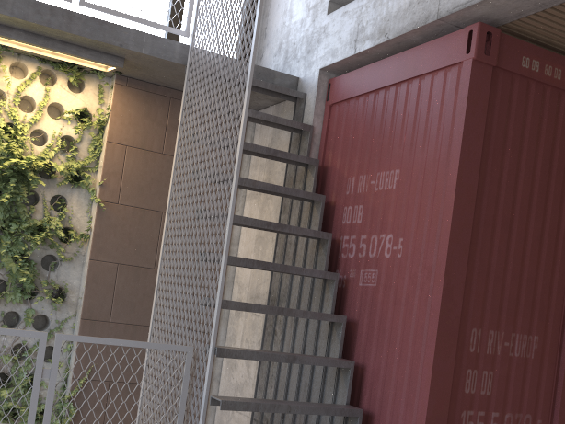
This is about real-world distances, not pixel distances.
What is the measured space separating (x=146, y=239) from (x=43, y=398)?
1.59 m

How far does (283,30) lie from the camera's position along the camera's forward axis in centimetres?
740

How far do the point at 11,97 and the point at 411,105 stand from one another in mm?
3397

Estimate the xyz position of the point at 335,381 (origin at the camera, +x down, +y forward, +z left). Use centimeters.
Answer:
(116, 546, -36)

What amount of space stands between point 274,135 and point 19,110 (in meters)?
2.10

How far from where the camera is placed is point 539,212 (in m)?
5.11

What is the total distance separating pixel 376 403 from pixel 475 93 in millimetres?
2070

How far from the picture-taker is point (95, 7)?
6.22m

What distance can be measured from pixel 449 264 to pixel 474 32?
1.41 meters

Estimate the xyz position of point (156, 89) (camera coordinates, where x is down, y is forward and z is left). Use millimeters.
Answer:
(-1047, 7233, 1074)

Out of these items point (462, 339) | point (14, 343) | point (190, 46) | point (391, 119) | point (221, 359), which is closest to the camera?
point (462, 339)

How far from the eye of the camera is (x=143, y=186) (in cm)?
714

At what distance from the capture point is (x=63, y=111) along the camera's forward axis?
7155 mm

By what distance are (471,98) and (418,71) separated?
644 mm

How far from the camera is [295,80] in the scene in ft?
22.6

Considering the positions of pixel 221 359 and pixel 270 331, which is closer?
pixel 270 331

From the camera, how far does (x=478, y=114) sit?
490cm

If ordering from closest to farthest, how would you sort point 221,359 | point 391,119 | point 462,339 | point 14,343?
point 462,339 < point 391,119 < point 14,343 < point 221,359

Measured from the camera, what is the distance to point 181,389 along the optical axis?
5093 millimetres

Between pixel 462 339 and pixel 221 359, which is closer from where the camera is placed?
pixel 462 339

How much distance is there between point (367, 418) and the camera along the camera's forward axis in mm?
5260

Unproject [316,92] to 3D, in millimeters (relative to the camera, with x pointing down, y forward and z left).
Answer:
(-951, 6574, -275)
